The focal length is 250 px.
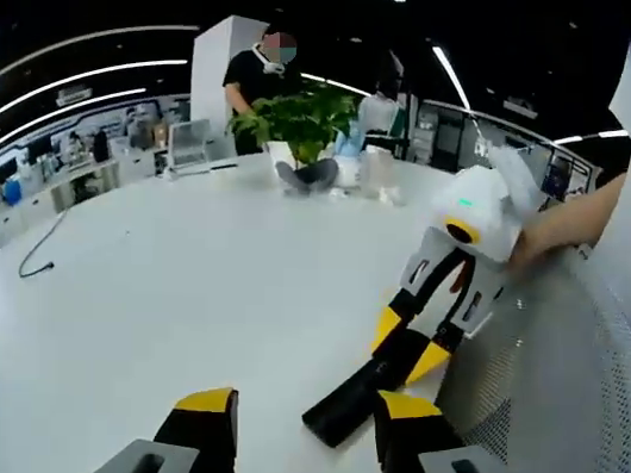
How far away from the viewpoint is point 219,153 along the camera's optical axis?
262.4 cm

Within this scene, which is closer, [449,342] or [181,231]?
[449,342]

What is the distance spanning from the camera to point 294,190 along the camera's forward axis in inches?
26.86

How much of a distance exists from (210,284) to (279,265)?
0.100m

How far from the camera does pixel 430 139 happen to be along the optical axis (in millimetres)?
4377

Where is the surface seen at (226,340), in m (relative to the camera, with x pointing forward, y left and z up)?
(0.222, 0.088, -0.100)

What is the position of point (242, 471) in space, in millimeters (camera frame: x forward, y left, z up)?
(111, 51, -159)

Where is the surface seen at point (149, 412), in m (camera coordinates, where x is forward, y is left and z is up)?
(0.135, 0.139, -0.140)

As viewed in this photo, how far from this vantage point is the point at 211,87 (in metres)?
2.674

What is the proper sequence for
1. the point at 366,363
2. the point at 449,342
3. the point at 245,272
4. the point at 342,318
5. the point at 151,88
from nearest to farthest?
the point at 449,342 < the point at 366,363 < the point at 342,318 < the point at 245,272 < the point at 151,88

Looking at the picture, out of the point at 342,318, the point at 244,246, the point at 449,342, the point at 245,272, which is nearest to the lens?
the point at 449,342

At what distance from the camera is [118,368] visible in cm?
16.5

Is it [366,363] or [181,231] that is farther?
[181,231]

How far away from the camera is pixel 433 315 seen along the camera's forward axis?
0.897 feet

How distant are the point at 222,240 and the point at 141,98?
5.303m

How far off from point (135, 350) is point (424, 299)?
0.949 feet

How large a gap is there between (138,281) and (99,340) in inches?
4.46

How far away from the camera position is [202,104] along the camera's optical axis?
2864 millimetres

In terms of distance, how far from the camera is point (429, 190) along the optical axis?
85.8 centimetres

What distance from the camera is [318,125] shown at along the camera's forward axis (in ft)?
2.142

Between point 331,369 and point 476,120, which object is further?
point 476,120

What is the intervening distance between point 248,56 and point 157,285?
156.3cm

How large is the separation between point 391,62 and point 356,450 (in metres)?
1.831
